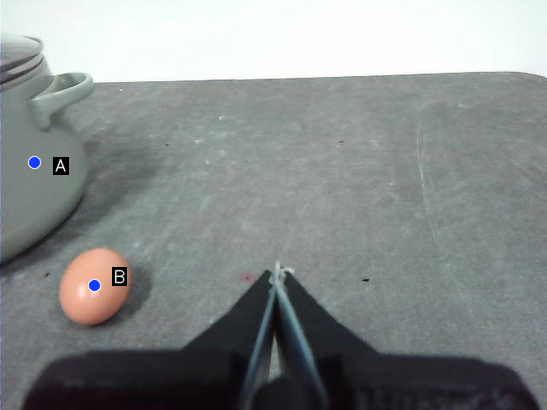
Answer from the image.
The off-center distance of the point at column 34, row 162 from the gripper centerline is 18.8 cm left.
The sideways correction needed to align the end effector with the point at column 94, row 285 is 11.8 cm left.
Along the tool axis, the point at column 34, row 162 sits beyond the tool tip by 17.4 cm.
